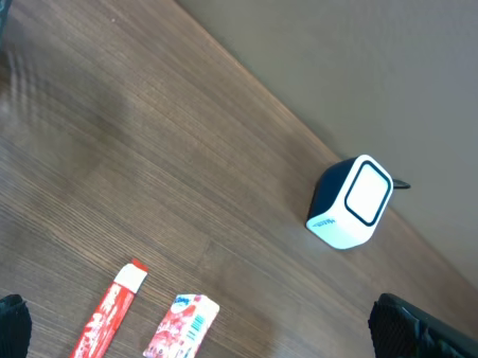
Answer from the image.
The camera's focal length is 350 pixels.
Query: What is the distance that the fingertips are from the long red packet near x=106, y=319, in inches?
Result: 10.6
